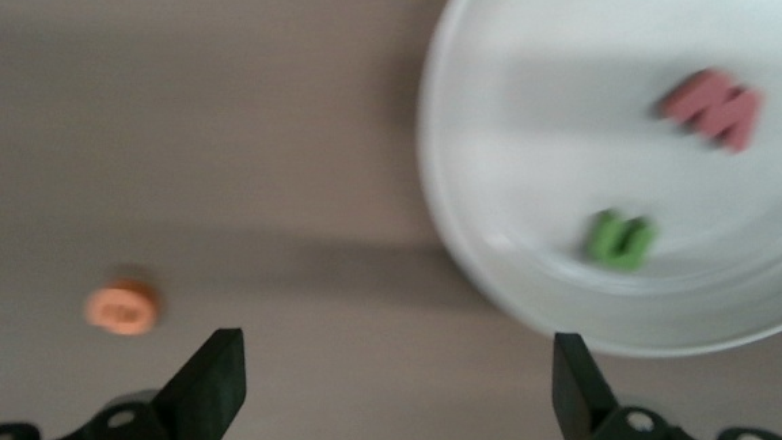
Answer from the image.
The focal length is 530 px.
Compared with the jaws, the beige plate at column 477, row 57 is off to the right.
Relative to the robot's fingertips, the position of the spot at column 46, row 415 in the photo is lower.
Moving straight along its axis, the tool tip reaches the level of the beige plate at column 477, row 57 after 0.04 m.
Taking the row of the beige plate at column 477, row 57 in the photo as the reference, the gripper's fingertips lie below it.
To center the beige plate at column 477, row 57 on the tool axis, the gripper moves 0.03 m to the right and 0.09 m up.
